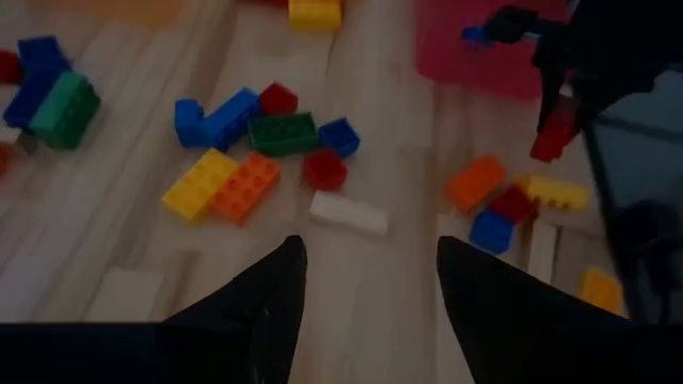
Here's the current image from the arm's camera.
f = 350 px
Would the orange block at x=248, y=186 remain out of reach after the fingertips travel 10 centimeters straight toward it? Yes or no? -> yes
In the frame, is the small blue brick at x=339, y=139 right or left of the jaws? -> left
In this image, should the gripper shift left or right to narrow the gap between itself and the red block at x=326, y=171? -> left
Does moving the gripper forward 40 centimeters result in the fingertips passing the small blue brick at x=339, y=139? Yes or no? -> yes
